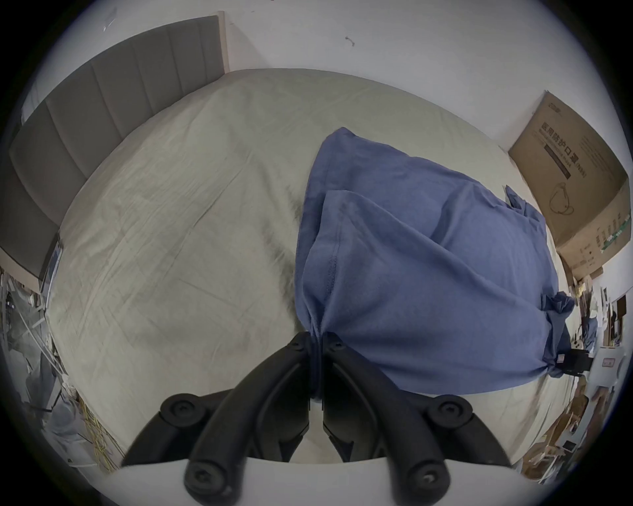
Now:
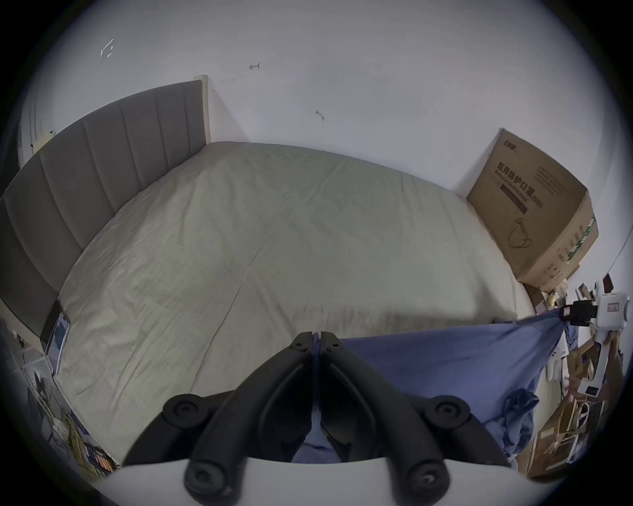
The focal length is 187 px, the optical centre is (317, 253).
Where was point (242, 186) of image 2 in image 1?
[261, 93]
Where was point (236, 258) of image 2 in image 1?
[243, 144]
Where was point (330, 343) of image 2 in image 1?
on the gripper
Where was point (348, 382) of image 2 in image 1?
on the gripper
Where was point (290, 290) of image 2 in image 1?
[306, 172]
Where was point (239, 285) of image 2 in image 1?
[241, 167]
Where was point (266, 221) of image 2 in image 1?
[284, 115]
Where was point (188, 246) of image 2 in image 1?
[190, 141]
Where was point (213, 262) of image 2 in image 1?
[215, 149]
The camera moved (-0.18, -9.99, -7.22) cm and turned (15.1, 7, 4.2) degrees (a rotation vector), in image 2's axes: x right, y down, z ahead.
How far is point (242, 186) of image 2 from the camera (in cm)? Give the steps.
In image 1: (261, 93)
Lens distortion: too large to triangulate
Estimated depth: about 49.8 cm
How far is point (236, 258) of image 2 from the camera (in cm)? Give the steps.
In image 1: (243, 144)
Lens distortion: too large to triangulate
Estimated depth: about 33.1 cm
